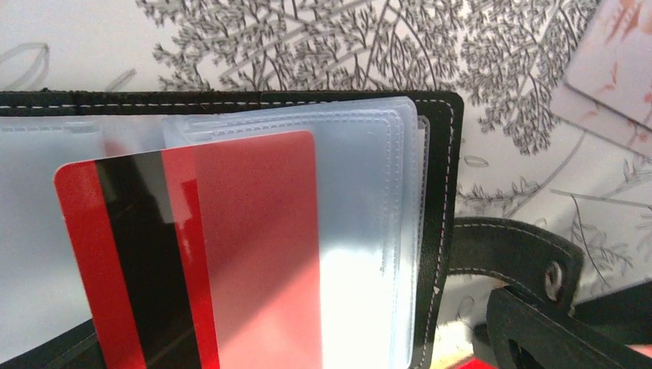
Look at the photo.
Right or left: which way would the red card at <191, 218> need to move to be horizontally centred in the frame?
right
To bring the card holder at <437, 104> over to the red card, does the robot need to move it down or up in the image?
down
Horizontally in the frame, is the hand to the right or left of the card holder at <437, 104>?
left
